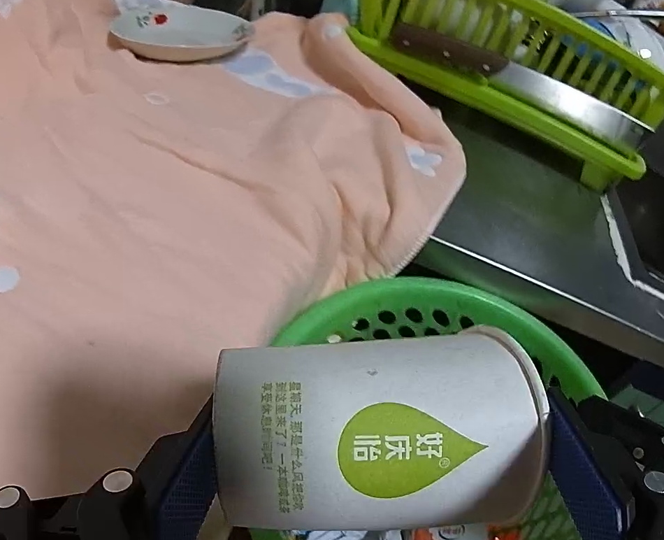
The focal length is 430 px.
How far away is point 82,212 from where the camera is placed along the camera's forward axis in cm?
24.5

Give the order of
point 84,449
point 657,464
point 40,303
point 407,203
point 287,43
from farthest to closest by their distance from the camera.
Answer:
point 287,43 > point 407,203 > point 40,303 > point 84,449 > point 657,464

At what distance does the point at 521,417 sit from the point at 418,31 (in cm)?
41.1

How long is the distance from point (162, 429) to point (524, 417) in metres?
0.15

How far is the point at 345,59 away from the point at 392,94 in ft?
0.24

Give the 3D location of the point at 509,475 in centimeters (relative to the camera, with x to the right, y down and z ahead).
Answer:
(4.4, 5.3, 9.5)

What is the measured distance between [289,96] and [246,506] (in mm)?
400

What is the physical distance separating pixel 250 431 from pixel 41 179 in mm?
269

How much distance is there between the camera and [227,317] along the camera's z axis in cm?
22.1

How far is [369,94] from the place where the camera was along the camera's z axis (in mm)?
419

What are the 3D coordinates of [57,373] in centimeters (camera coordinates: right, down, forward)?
(-13.6, 4.9, 17.5)

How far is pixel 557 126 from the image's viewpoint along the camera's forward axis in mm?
407

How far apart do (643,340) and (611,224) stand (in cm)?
16.1

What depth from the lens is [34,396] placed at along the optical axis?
6.46 inches

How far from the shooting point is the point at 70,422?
16.2cm

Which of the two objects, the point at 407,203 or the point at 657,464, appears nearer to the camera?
the point at 657,464

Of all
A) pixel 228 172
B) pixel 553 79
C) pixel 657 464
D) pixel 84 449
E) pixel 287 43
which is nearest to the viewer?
pixel 657 464

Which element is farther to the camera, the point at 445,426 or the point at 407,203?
the point at 407,203

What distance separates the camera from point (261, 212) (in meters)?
0.28

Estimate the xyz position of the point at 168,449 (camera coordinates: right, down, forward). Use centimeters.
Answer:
(-3.9, 4.1, 8.9)

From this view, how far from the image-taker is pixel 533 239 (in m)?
0.35

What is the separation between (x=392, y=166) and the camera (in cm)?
34.4

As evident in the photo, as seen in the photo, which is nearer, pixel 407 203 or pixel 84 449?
pixel 84 449
